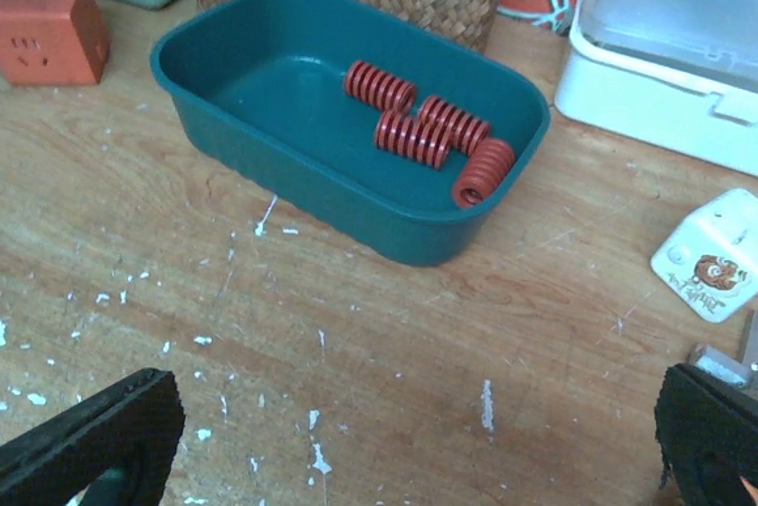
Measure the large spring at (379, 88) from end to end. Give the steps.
True span ≈ 5.5 cm
Edge pixels: (346, 73), (412, 104)
Span in pixels = √((412 - 346)² + (104 - 73)²) = 73 px
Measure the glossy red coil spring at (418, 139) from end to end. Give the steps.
True span ≈ 5.2 cm
Edge pixels: (378, 125), (448, 151)
Span in pixels = √((448 - 378)² + (151 - 125)²) = 75 px
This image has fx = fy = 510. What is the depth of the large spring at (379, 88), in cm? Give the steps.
Depth = focal length · true span / span in pixels = 510 · 5.5 / 73 = 38.4 cm
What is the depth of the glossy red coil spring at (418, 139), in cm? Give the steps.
Depth = focal length · true span / span in pixels = 510 · 5.2 / 75 = 35.4 cm
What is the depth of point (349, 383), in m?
0.265
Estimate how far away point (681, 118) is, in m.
0.401
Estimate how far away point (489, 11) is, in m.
0.402
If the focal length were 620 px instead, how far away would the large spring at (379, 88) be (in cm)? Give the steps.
Depth = focal length · true span / span in pixels = 620 · 5.5 / 73 = 46.7 cm
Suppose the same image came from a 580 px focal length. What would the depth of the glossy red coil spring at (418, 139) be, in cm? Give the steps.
Depth = focal length · true span / span in pixels = 580 · 5.2 / 75 = 40.2 cm
